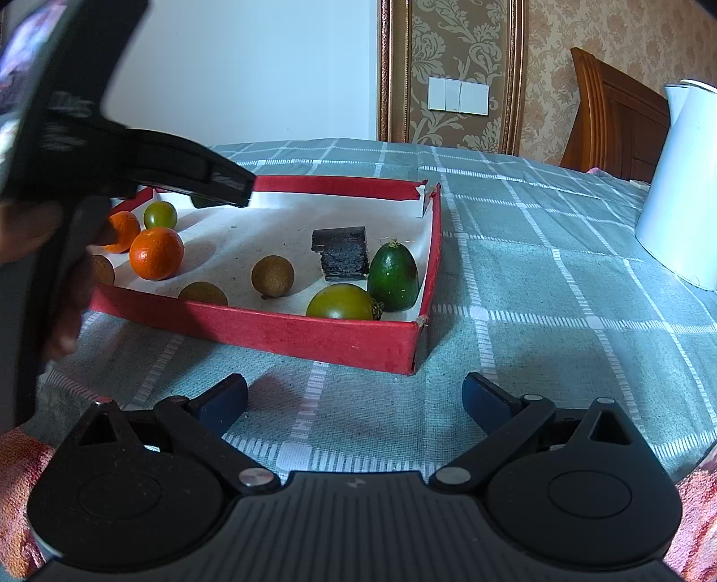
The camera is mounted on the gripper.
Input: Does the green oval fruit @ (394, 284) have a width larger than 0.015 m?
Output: yes
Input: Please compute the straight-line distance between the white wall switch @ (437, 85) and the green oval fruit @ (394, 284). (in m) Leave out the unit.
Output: 0.775
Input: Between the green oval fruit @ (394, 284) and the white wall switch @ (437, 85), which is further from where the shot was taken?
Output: white wall switch
